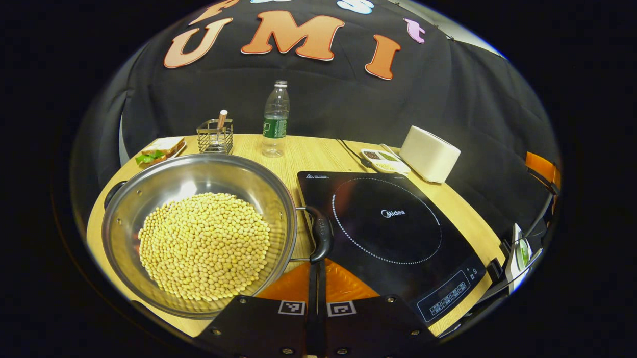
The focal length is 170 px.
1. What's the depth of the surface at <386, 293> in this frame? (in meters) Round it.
Roughly 0.12 meters
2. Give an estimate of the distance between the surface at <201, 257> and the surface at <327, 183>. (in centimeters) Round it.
Roughly 24 centimeters
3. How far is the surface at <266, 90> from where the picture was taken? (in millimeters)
Roughly 544 millimeters
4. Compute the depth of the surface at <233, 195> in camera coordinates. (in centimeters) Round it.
Roughly 25 centimeters
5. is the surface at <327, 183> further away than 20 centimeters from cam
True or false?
True
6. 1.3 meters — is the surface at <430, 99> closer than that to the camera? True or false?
True
